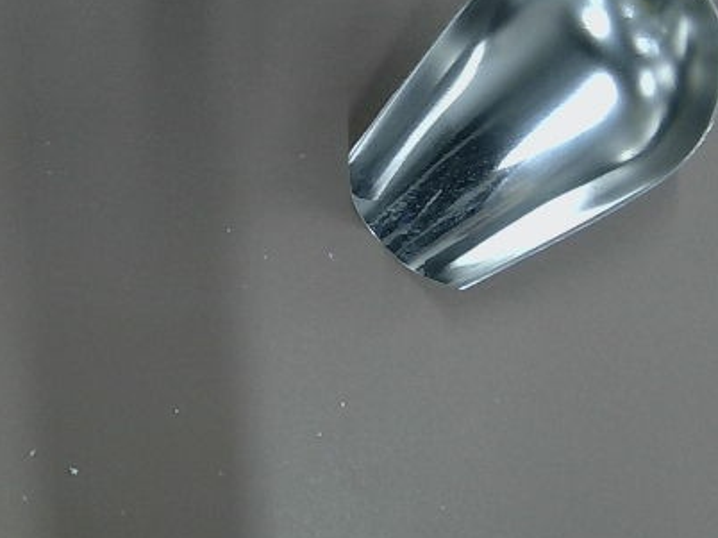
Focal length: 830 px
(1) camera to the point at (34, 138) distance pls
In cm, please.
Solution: 33.7 centimetres
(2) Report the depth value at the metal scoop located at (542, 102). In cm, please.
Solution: 31.4 centimetres
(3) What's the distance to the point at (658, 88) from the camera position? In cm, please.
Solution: 31.0 centimetres
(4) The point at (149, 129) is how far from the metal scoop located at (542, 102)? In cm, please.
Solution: 15.8 centimetres
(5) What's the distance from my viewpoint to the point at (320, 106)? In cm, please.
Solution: 33.7 centimetres
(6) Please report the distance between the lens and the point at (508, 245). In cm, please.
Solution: 32.7 centimetres
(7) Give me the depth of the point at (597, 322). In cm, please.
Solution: 34.8 centimetres
